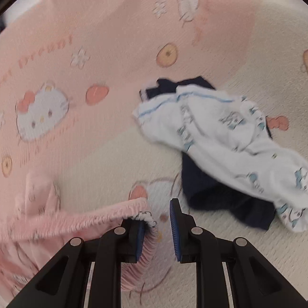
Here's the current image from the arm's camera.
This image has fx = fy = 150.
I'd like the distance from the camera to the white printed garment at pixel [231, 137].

It's 6.1 inches away.

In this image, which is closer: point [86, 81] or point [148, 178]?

Looks like point [148, 178].

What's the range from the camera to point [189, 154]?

Approximately 6.8 inches.

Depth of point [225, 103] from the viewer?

Looks like 7.1 inches.

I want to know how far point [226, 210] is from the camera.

Close to 5.6 inches.

